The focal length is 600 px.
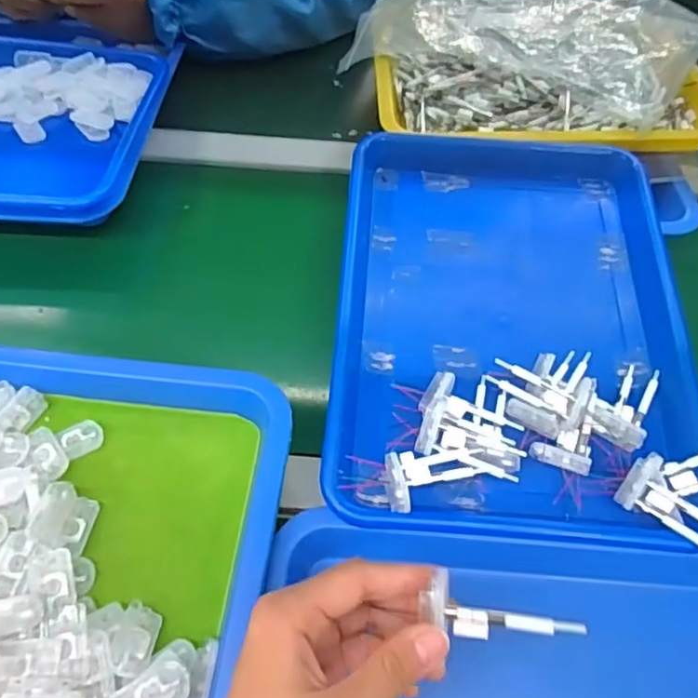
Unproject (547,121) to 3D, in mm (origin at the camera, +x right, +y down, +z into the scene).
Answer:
(189, -216, 553)

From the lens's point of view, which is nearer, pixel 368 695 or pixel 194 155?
pixel 368 695

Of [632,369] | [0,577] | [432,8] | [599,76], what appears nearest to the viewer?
[0,577]

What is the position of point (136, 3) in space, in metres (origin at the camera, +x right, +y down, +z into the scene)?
(-0.221, -0.359, 0.600)

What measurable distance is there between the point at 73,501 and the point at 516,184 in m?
0.42

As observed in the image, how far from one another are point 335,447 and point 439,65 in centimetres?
41.1

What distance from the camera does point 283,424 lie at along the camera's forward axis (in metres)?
0.39

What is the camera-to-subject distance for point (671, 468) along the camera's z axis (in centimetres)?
38.3

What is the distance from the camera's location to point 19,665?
309 millimetres

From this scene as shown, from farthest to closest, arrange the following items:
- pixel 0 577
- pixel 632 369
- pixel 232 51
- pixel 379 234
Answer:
1. pixel 232 51
2. pixel 379 234
3. pixel 632 369
4. pixel 0 577

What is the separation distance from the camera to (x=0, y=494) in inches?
14.32

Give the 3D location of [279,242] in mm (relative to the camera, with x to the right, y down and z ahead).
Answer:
(-66, -102, 566)

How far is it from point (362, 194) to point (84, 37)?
1.453 ft

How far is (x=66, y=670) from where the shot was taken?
1.030ft

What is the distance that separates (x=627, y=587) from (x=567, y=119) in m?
0.40

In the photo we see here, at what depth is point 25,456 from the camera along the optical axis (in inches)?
14.98

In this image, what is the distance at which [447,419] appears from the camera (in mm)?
404

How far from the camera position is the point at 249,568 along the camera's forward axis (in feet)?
1.13

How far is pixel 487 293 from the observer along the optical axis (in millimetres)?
472

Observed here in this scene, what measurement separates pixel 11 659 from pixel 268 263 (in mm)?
365

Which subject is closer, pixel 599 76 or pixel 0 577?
pixel 0 577

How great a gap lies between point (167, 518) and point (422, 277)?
255mm
